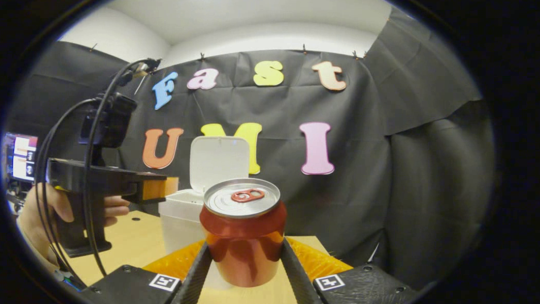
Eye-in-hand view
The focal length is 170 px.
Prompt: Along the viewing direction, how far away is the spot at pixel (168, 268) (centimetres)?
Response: 6.1 centimetres

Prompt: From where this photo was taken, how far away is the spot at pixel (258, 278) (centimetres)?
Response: 9.5 centimetres

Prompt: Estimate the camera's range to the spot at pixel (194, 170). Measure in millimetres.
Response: 481 millimetres

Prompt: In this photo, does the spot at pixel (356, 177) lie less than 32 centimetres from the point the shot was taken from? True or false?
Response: False

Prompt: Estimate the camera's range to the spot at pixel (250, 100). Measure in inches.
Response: 36.9 inches

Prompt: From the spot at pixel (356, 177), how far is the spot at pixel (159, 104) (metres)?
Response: 1.391 metres

